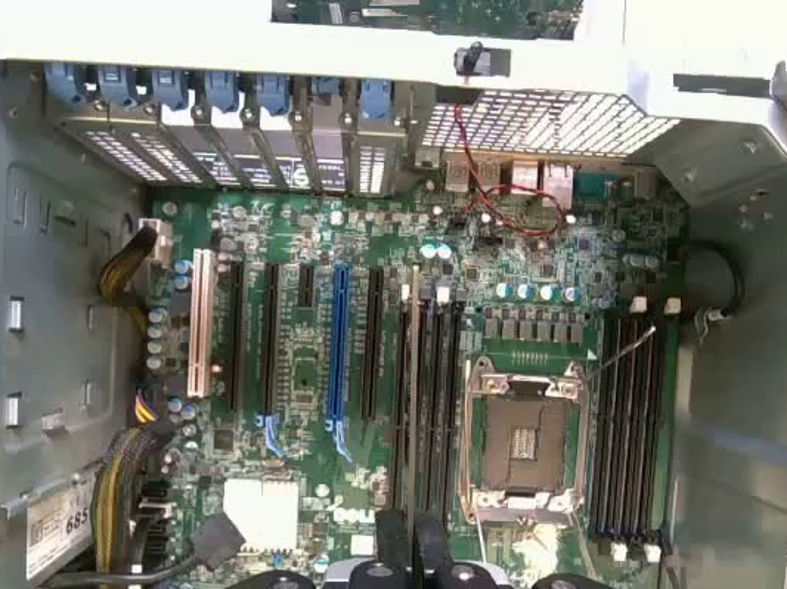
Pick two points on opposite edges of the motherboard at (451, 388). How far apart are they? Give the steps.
True size ≈ 31.3 cm
Edges: (140, 397), (672, 383)
Size in pixels = √((672 − 140)² + (397 − 383)²) = 532 px
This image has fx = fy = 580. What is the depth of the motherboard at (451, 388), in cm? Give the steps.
Distance from the camera = focal length × true size ÷ size in pixels = 580 × 31.3 ÷ 532 = 34.1 cm
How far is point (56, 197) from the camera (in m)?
0.25
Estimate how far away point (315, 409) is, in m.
0.35
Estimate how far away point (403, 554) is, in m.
0.12
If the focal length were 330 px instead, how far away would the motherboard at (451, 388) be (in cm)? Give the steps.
Distance from the camera = focal length × true size ÷ size in pixels = 330 × 31.3 ÷ 532 = 19.4 cm
